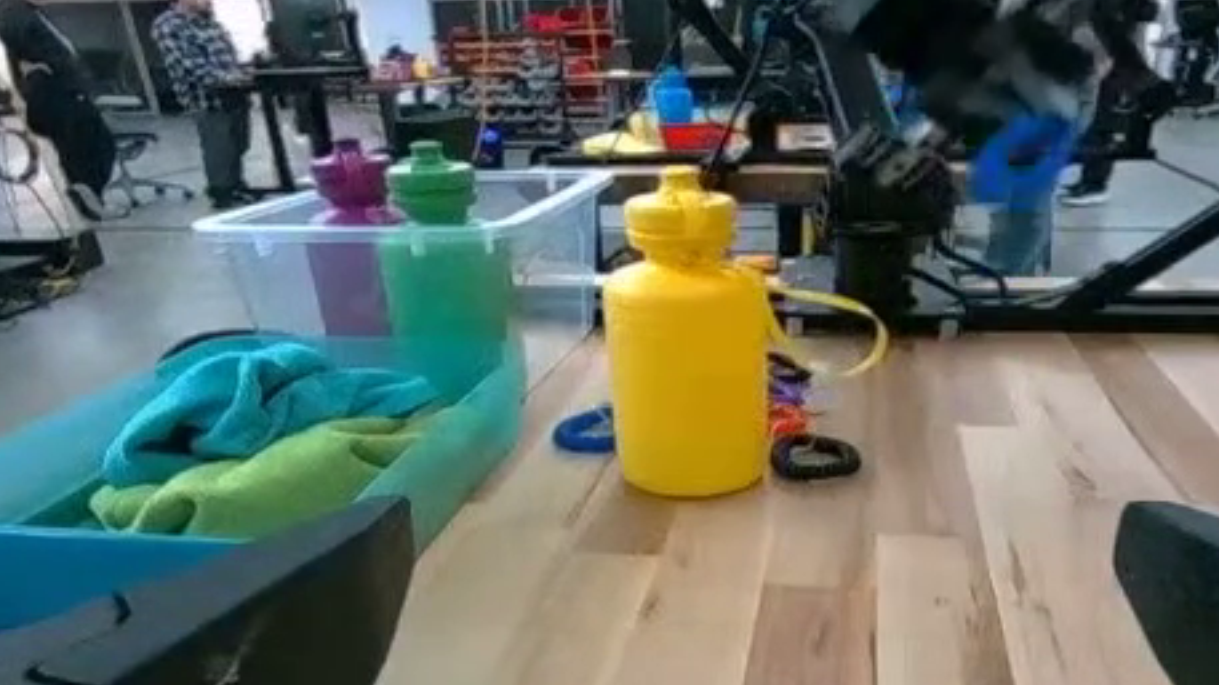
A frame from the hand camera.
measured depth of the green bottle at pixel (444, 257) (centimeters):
57
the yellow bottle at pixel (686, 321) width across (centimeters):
9
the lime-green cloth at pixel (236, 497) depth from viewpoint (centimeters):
40
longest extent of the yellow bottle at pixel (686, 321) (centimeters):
18
